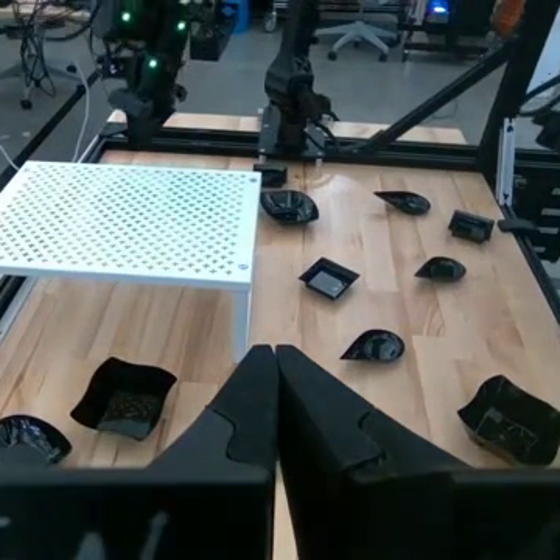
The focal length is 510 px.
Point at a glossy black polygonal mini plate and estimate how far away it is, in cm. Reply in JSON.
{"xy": [515, 425], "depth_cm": 50.6}
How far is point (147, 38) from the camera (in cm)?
66.0
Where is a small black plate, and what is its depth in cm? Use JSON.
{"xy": [329, 279], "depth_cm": 70.0}
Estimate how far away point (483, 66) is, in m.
0.832
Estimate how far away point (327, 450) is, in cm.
6.6
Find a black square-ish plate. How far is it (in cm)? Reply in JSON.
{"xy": [122, 405], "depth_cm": 52.9}
